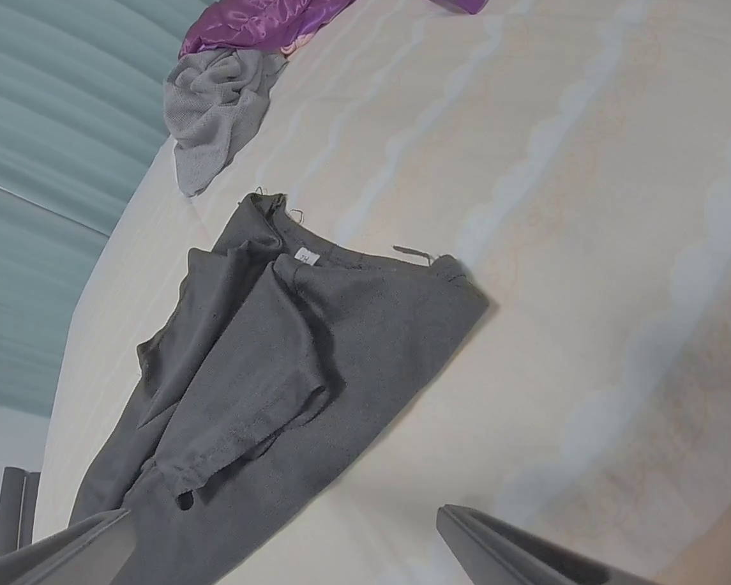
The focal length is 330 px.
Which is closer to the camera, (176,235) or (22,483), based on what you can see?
(176,235)

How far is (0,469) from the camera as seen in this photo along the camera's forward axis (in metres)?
1.11

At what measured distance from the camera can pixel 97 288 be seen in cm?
79.3

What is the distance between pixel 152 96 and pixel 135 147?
25.2 centimetres

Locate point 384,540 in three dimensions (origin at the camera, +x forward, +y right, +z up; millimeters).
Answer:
(102, 11, -89)

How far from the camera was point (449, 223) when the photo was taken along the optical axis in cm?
15.3

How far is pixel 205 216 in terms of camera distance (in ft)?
1.17

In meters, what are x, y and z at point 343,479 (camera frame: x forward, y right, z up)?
(0.122, -0.006, -0.076)

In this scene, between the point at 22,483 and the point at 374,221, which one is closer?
the point at 374,221

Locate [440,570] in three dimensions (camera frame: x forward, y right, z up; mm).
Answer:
(88, 31, -89)

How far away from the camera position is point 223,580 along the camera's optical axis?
0.12m

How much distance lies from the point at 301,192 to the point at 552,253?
0.18m

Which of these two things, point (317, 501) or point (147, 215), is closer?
point (317, 501)

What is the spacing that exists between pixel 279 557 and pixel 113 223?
1838mm

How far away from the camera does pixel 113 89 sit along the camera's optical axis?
1103 mm

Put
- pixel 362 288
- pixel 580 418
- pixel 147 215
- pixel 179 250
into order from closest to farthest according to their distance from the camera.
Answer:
pixel 580 418 → pixel 362 288 → pixel 179 250 → pixel 147 215

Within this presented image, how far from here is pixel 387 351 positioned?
136 mm

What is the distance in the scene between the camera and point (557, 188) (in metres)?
0.13

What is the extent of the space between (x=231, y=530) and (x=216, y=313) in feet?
0.45

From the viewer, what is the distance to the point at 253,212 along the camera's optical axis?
24.7 centimetres

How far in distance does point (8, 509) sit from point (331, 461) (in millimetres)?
2557

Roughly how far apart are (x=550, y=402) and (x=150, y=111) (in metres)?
1.77

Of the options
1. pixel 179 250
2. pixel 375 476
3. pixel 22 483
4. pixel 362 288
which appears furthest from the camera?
pixel 22 483
